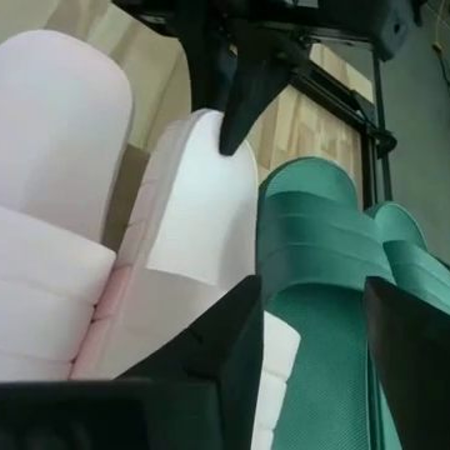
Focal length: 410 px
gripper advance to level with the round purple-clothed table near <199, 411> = No round purple-clothed table in view
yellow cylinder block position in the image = Not in frame
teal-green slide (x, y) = <319, 294>
